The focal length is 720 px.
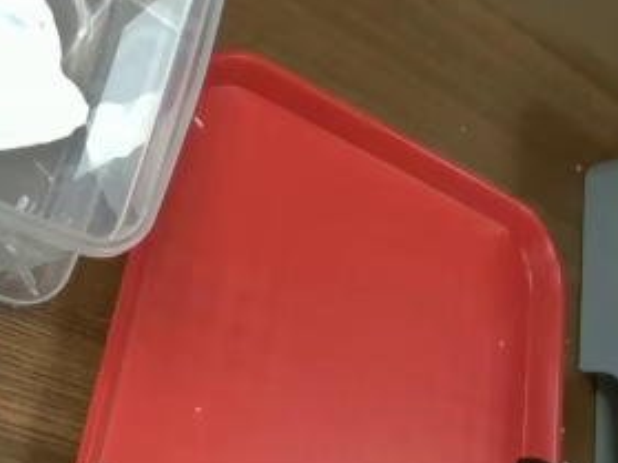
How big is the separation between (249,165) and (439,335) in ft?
0.51

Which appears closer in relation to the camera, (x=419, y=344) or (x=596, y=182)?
(x=419, y=344)

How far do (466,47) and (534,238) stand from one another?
13.8 cm

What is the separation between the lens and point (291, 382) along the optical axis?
0.37 meters

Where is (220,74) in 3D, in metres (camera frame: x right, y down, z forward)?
(-0.048, -0.083, 0.382)

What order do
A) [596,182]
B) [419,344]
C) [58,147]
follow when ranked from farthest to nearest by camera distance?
[596,182] > [419,344] > [58,147]

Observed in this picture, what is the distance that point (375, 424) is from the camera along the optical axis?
1.307 feet

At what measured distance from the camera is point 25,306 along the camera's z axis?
0.29 meters

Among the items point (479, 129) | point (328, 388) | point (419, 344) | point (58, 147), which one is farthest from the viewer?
point (479, 129)

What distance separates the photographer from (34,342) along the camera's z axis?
0.29m

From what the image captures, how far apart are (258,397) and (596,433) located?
10.46 inches

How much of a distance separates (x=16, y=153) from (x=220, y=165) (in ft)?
0.36

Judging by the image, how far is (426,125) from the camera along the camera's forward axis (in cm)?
48.2

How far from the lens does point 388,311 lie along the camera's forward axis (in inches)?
16.66

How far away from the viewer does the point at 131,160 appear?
0.24 m

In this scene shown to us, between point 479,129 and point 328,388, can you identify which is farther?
point 479,129

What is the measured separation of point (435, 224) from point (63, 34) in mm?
250

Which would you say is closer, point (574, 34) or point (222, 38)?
point (222, 38)

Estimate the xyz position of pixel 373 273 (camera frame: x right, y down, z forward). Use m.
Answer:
(0.034, 0.024, 0.422)

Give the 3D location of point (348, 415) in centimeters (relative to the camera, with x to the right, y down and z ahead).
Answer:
(1.9, 9.6, 38.8)

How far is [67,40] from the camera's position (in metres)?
0.33

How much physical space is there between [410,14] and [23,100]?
29.2 cm

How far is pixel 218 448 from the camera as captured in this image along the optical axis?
0.33m
